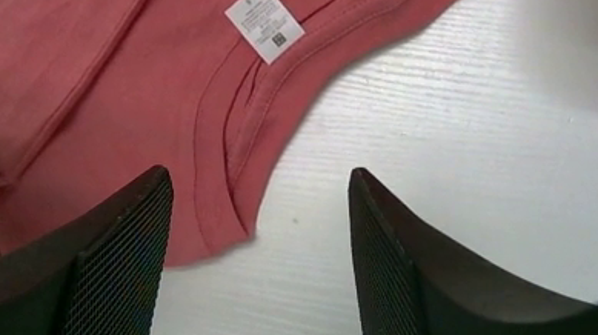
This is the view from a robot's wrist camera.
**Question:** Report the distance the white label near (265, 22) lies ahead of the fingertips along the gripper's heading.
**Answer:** about 15 centimetres

